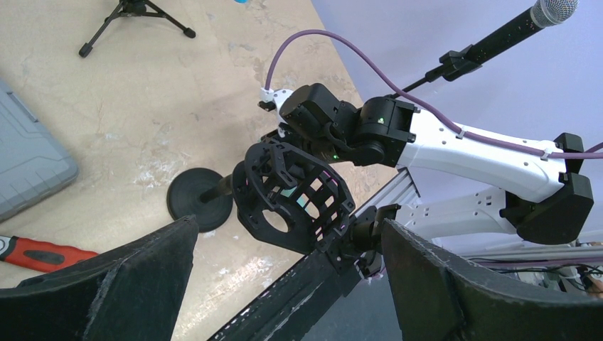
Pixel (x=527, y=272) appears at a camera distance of 80.4 centimetres.
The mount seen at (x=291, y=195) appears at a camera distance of 24.9 centimetres.
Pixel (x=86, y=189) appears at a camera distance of 42.7 centimetres.
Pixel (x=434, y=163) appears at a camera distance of 38.4 centimetres.
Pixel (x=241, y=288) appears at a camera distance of 52.5 centimetres.
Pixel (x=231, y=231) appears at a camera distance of 54.0 centimetres.
